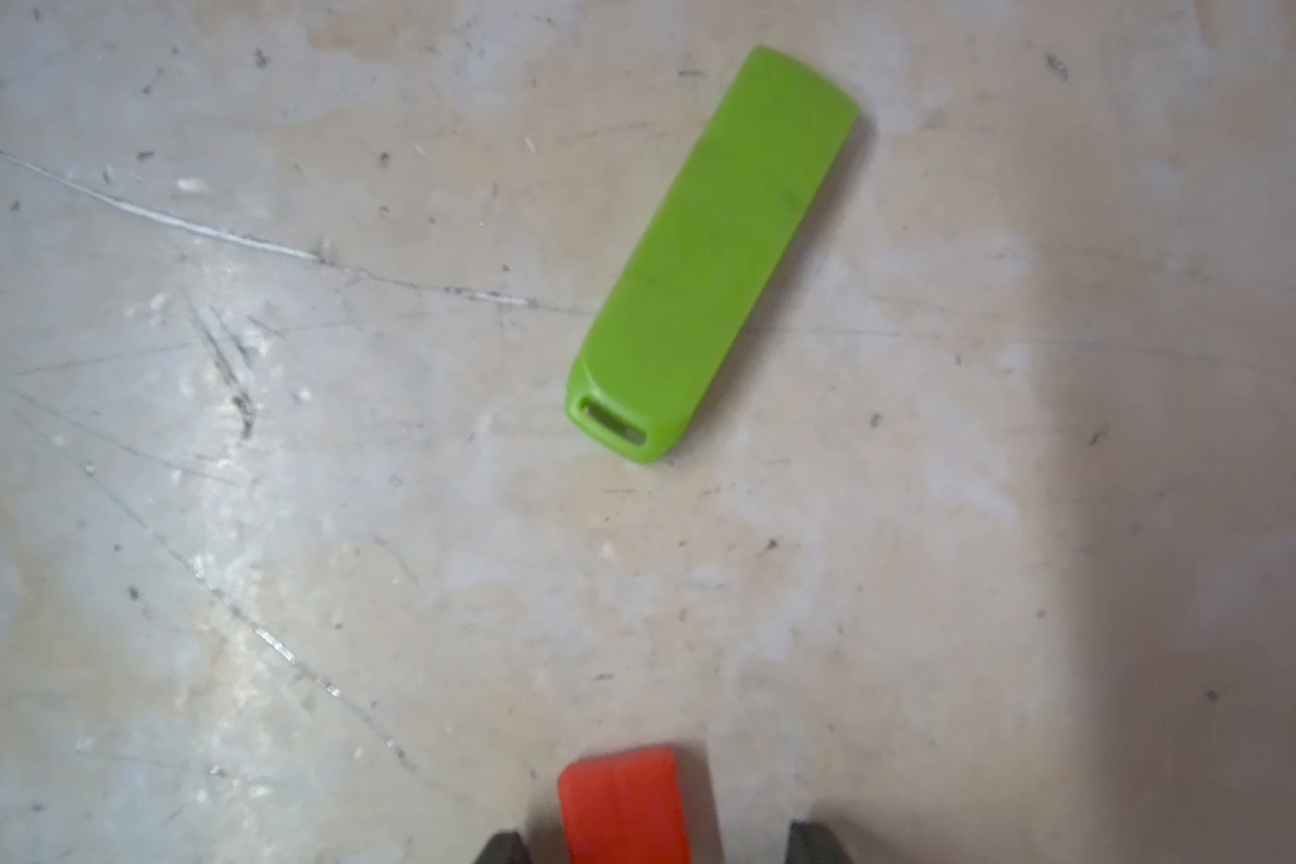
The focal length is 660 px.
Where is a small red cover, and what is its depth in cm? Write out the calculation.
Location: (623, 810)
Edge pixels: (566, 834), (683, 812)
Apparent size = sqrt((683 - 566)^2 + (834 - 812)^2) = 119 px
Real size ≈ 1.7 cm
Distance from the camera = focal length * real size / apparent size = 660 * 1.7 / 119 = 9.4 cm
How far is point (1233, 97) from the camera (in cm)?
10.2
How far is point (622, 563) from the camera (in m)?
0.101
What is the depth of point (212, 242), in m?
0.103
